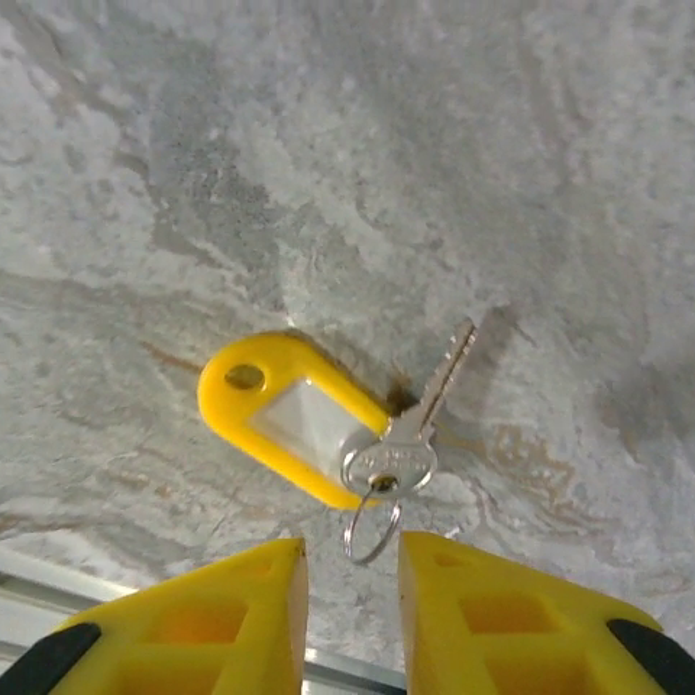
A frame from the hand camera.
Drawing a vertical line through the yellow key tag at pixel (281,413), how many of the silver key at pixel (426,407) and the yellow key tag at pixel (281,413) lie strictly to its right in the picture: none or one?
one
If the yellow key tag at pixel (281,413) stays put and the silver key at pixel (426,407) is nudged so they touch, which way is the silver key at pixel (426,407) nudged, left or right, as the camera sees it?
left
